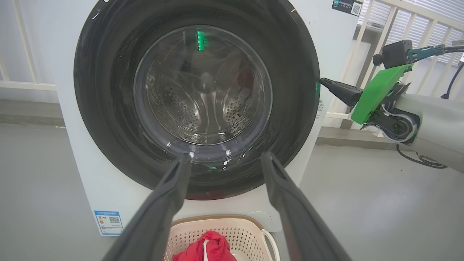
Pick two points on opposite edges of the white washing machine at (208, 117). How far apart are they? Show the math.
Actual span ≈ 59.7 cm
Opposite edges: (64, 117), (323, 117)
Apparent span = 323 − 64 = 259 px
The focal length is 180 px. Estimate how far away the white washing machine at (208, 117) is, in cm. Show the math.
Distance = focal length × actual span ÷ apparent span = 180 × 59.7 ÷ 259 = 41.5 cm
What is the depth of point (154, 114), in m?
0.43
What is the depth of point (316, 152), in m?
1.34
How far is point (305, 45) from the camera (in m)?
0.32
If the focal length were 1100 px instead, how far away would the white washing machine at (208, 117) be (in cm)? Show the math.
Distance = focal length × actual span ÷ apparent span = 1100 × 59.7 ÷ 259 = 253.6 cm
